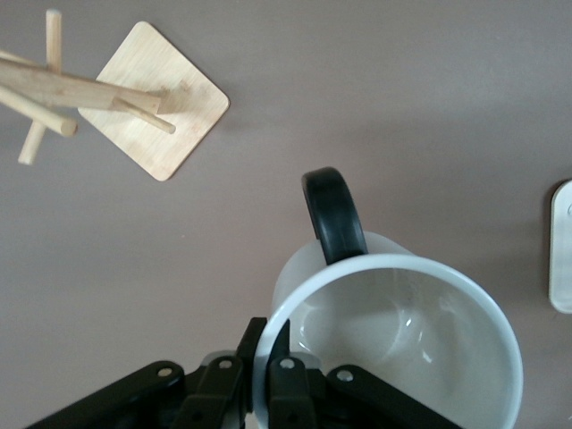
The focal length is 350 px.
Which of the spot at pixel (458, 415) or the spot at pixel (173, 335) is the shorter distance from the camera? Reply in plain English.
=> Out of the spot at pixel (458, 415) and the spot at pixel (173, 335), closest to the camera is the spot at pixel (458, 415).
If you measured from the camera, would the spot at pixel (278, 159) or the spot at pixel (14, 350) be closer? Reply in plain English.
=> Comparing the spot at pixel (278, 159) and the spot at pixel (14, 350), the smaller distance from the camera belongs to the spot at pixel (278, 159).
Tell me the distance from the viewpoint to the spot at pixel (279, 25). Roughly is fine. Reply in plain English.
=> From the lens, the spot at pixel (279, 25) is about 47 centimeters away.
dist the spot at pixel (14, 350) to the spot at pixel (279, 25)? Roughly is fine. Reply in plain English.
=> The spot at pixel (279, 25) lies at a distance from the spot at pixel (14, 350) of about 69 centimeters.
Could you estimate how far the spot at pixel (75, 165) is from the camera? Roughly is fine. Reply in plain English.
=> Along the camera's viewing axis, the spot at pixel (75, 165) is 52 centimeters out.
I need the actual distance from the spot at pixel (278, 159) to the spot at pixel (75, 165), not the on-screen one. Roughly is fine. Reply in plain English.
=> The segment joining the spot at pixel (278, 159) and the spot at pixel (75, 165) has a length of 31 centimeters.
